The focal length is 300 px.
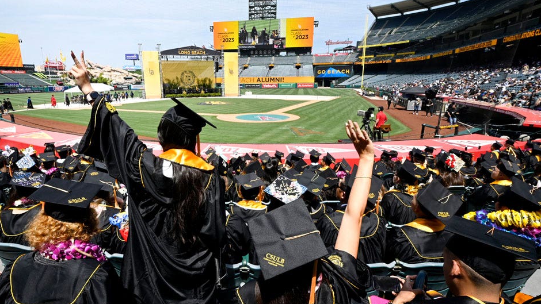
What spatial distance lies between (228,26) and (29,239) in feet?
278

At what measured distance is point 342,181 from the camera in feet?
25.0

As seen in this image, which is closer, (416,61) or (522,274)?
(522,274)

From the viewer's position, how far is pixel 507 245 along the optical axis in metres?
1.98

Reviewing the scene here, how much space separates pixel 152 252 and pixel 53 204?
0.90 metres

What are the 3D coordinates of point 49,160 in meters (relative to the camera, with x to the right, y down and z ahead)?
(-6.41, 0.25, 7.92)

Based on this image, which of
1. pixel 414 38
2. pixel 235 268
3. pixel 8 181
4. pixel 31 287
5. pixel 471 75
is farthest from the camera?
pixel 414 38

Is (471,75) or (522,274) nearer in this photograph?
(522,274)

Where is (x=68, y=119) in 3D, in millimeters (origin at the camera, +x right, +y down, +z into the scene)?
(-17750, -2891, 24153)

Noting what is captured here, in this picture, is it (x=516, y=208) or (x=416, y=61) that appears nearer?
(x=516, y=208)

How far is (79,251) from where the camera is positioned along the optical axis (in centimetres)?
218

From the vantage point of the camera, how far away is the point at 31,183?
4021mm

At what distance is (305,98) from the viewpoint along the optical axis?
45.4 meters

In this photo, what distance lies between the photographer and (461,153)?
1117cm

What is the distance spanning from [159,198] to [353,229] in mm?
1506

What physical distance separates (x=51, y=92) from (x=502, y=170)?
76520 millimetres

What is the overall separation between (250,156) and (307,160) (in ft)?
8.33

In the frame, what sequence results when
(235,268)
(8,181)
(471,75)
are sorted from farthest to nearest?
(471,75) → (8,181) → (235,268)

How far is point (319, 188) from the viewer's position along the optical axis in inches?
205

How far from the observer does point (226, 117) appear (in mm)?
26961

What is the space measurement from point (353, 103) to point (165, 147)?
37.6m

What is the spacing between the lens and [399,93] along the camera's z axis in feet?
140

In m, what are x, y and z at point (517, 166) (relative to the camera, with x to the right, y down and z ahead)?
(5.53, 0.32, 7.45)
